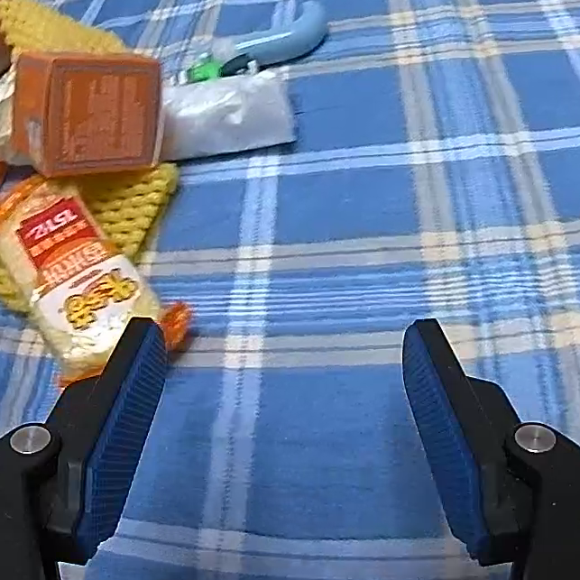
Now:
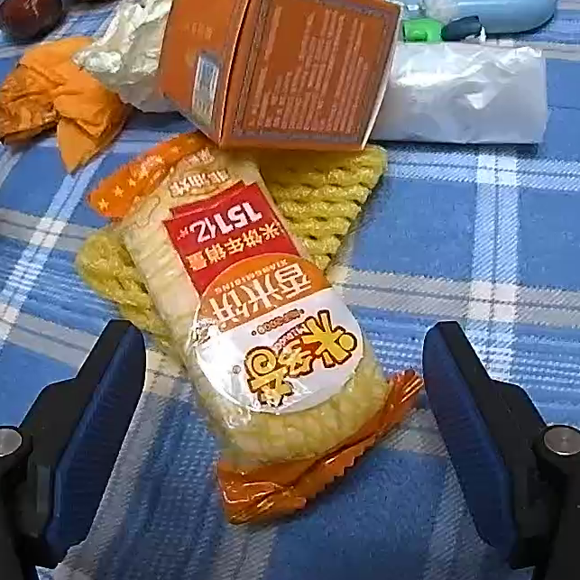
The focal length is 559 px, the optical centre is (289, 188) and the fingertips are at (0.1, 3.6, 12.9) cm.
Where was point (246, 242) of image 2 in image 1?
[66, 233]
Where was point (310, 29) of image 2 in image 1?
[94, 90]
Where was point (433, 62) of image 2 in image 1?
[202, 95]
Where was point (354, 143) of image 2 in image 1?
[144, 163]
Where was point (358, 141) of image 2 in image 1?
[147, 161]
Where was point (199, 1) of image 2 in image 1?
[27, 81]
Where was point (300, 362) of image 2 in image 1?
[99, 300]
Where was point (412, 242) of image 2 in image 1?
[198, 226]
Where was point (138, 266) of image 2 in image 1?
[5, 264]
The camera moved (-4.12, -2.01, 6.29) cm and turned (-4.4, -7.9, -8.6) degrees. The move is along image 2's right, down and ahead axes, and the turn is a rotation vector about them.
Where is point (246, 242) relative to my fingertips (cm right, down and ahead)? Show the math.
In image 1: (66, 233)
Lens distortion: too large to triangulate
Depth by eye ≈ 12.4 cm
Right of the camera = (x - centre x) * depth / focal length = (246 - 289) * 12.4 / 559 = -1.0 cm
Down from the camera = (y - centre y) * depth / focal length = (242 - 188) * 12.4 / 559 = 1.2 cm
From the fingertips = (right, down, depth) - fingertips = (-1.0, 1.2, 12.4) - (0.1, 3.6, 12.9) = (-1.1, -2.4, -0.5) cm
Between the fingers? no
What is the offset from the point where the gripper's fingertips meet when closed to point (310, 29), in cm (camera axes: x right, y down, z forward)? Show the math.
In image 1: (94, 90)
Lens distortion: too large to triangulate
Depth by eye ≈ 13.1 cm
Right of the camera = (x - centre x) * depth / focal length = (310 - 289) * 13.1 / 559 = 0.5 cm
Down from the camera = (y - centre y) * depth / focal length = (29 - 188) * 13.1 / 559 = -3.7 cm
From the fingertips = (right, down, depth) - fingertips = (0.5, -3.7, 13.1) - (0.1, 3.6, 12.9) = (0.4, -7.3, 0.2) cm
Between the fingers? no
